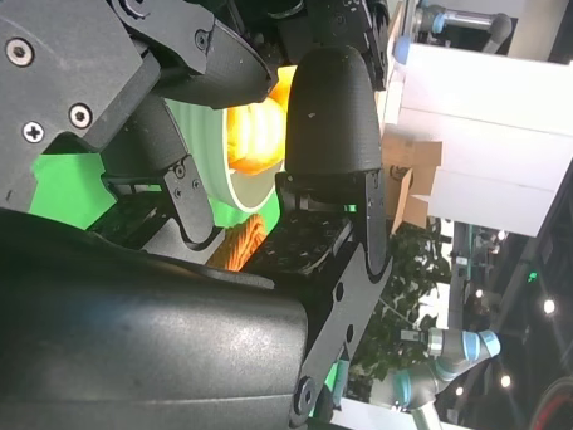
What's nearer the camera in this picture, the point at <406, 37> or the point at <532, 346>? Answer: It looks like the point at <406, 37> is nearer.
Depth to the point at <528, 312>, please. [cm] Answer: It's about 473.0 cm away.
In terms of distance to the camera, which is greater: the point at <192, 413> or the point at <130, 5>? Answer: the point at <130, 5>
